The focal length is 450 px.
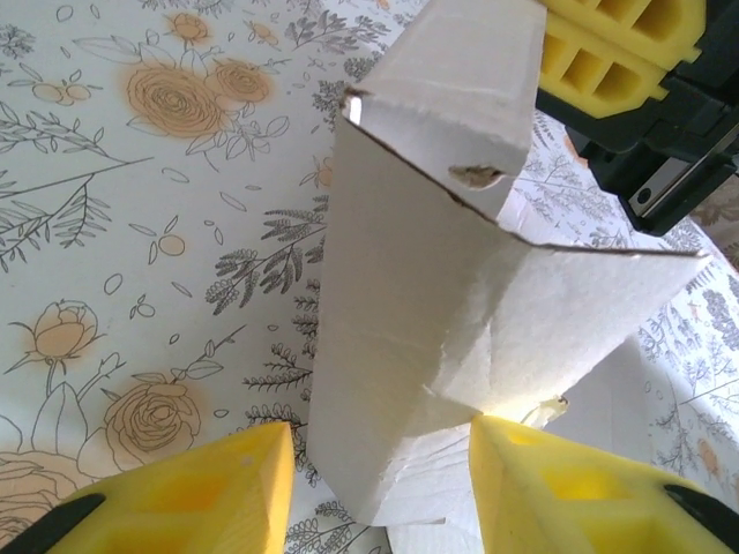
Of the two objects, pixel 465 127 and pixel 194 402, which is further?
pixel 194 402

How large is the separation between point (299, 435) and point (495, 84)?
0.131m

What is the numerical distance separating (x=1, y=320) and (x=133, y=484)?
0.098m

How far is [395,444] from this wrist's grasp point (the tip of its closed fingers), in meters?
0.007

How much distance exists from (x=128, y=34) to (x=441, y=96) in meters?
0.206

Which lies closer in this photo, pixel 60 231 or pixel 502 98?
pixel 502 98

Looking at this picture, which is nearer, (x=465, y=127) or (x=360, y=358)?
(x=465, y=127)

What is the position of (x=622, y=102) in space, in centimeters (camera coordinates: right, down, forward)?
(7.3, -5.2, 13.1)

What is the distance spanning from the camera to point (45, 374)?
0.424ft

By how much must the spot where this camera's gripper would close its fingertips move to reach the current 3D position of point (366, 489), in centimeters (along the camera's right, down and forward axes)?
(-0.4, 2.5, 3.1)

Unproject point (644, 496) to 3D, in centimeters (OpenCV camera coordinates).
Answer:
(3.7, 3.0, 6.1)

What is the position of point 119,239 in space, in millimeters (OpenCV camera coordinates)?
(-91, -14, 160)

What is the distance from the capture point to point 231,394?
15.4 centimetres

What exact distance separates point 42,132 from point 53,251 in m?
0.051

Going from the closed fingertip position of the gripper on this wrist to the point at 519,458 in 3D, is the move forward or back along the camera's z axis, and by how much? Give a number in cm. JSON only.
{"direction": "back", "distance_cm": 2.2}

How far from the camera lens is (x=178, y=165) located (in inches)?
7.37

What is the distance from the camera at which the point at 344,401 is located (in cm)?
10.8

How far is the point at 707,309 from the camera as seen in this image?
40.4 cm

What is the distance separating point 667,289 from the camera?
73mm

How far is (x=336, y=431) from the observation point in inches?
4.78

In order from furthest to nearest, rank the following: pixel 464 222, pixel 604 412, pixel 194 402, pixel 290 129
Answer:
pixel 604 412 > pixel 290 129 > pixel 194 402 > pixel 464 222

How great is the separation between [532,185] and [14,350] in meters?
0.325

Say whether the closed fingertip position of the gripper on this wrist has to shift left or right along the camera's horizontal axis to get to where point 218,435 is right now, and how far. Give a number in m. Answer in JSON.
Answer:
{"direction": "left", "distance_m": 0.052}

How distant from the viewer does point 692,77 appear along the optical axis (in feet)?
0.401

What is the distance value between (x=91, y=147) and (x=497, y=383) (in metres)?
0.172

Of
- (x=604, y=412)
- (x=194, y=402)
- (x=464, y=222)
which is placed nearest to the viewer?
(x=464, y=222)

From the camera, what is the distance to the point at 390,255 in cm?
7.1
